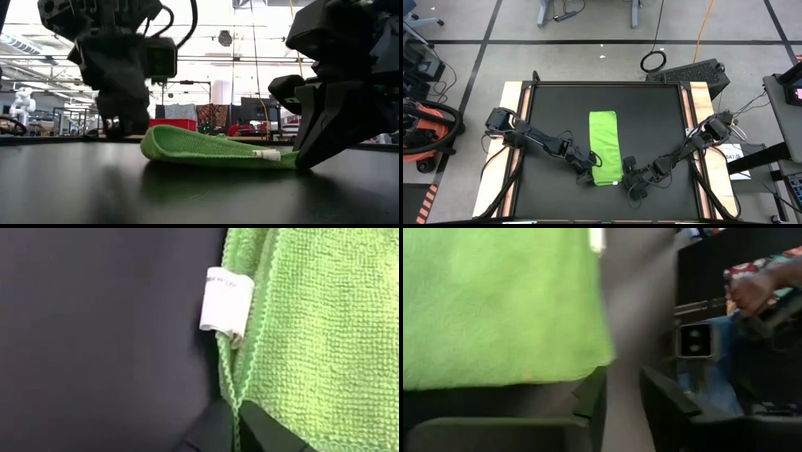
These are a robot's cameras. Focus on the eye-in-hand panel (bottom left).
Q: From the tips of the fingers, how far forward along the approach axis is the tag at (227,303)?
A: 2.1 cm
